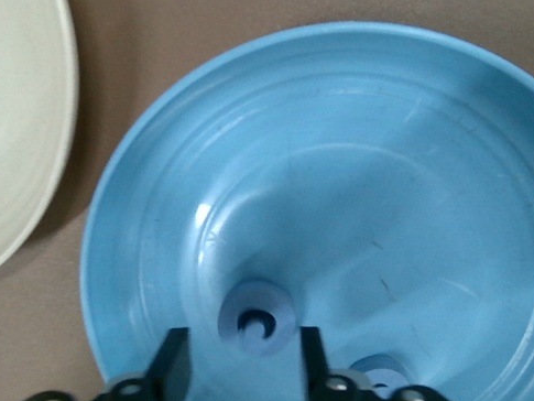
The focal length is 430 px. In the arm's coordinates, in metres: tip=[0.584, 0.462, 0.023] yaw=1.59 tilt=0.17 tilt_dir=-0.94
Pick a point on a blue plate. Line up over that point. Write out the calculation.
Blue plate: pixel (380, 175)
Where the gripper would land: (247, 336)
Offset right in the image ≈ 0.051 m
Offset up in the image ≈ 0.065 m
Image right, in the arm's axes = (cos(yaw), sin(yaw)) = (cos(1.59), sin(1.59)) = (-0.019, 1.000)
Image up, in the arm's axes = (-sin(yaw), cos(yaw)) = (-1.000, -0.019)
Move = offset right · image right + offset up · image up = 0.051 · (-0.019, 1.000) + 0.065 · (-1.000, -0.019) = (-0.066, 0.050) m
Target = tip + move = (0.584, 0.462) + (-0.066, 0.050) = (0.518, 0.512) m
Distance to move = √((-0.066)² + 0.050²) = 0.083 m
Already lined up (within 0.02 m)? 0.083 ≥ 0.02, so no
